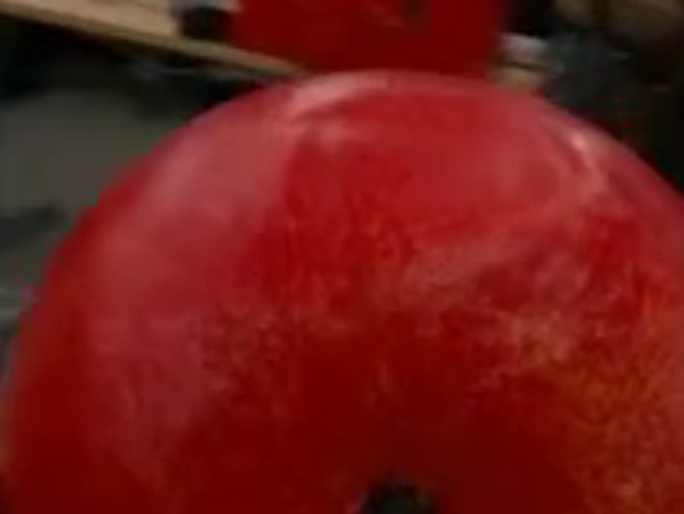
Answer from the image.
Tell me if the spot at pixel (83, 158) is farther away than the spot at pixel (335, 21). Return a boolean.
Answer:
True
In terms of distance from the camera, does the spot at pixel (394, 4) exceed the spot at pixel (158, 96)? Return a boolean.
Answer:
False
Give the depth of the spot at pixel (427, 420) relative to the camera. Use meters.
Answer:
0.08 metres.
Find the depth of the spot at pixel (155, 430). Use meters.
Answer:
0.08 metres.
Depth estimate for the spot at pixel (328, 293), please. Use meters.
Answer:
0.08 metres.
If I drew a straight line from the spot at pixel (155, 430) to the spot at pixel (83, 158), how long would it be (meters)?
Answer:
4.00 metres.
